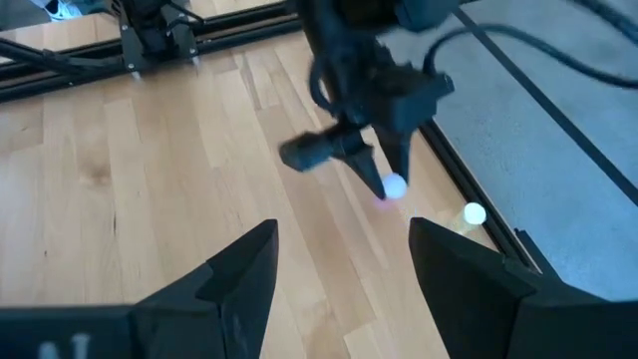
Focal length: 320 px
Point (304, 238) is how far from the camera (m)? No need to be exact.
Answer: That's 0.44 m.
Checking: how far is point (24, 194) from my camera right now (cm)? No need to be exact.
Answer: About 47 cm.
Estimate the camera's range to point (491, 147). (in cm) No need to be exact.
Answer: About 150 cm from the camera.
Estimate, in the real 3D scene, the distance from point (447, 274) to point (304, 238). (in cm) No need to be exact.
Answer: approx 37 cm
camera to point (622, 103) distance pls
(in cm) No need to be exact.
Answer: About 165 cm from the camera.
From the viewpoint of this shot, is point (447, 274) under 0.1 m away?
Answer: yep
